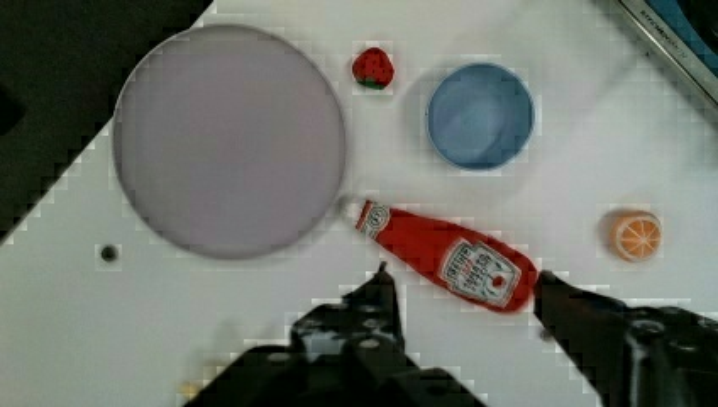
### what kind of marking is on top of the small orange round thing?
it has pale lines spreading out from the middle, like the segments of a cut citrus fruit.

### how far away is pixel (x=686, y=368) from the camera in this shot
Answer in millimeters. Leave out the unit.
100

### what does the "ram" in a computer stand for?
random access memory

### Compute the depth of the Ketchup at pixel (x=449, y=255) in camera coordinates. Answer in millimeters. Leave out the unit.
518

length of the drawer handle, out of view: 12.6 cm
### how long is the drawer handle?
the drawer handle is 12.6 cm long.

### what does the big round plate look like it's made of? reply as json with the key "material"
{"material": "plastic"}

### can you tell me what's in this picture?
a black gripper is reaching toward a red bottle on a white table, with a big round plate, a blue bowl, a small strawberry and an orange piece around it.

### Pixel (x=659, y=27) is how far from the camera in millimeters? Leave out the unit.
520

